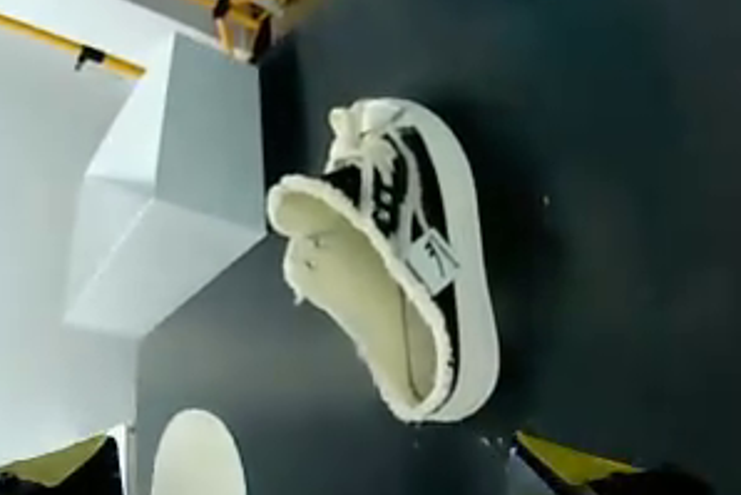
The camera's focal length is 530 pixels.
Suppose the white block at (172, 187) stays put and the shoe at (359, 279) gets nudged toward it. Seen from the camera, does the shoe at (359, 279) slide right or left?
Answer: Left.
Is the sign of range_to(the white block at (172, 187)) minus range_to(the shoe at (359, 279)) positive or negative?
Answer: Positive.
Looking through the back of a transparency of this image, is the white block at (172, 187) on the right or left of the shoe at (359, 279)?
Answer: Right.
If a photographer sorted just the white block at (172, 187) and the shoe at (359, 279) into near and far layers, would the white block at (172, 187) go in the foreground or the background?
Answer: The background.
